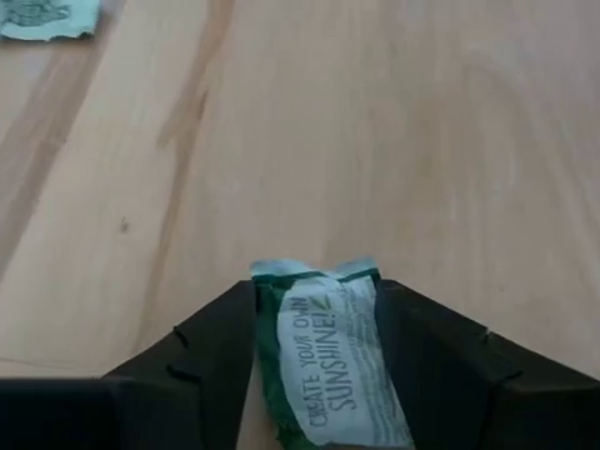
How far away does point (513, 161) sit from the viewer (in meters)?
0.14

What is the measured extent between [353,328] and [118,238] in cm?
7.5

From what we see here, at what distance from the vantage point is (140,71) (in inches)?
5.86

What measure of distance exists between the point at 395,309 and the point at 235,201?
2.31 inches

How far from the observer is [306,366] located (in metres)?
0.10

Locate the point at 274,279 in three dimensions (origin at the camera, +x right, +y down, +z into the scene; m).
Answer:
(-0.007, 0.014, 0.107)

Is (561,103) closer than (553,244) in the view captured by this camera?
No

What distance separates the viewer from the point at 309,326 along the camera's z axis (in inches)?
3.97

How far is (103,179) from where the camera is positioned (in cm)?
13.0

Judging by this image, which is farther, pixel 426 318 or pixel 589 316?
pixel 589 316

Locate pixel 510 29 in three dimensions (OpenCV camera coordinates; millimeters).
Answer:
(80, -74, 158)

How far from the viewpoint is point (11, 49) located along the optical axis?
0.15 m

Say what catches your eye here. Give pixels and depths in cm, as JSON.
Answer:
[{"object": "green-and-white Stevia sachet", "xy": [326, 356], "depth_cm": 9.8}]

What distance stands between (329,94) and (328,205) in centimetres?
4.4

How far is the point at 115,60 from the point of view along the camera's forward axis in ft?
0.50

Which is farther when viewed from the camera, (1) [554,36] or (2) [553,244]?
(1) [554,36]

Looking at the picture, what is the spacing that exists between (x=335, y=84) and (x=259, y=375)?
10.1 cm

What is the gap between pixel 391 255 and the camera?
12.1 centimetres
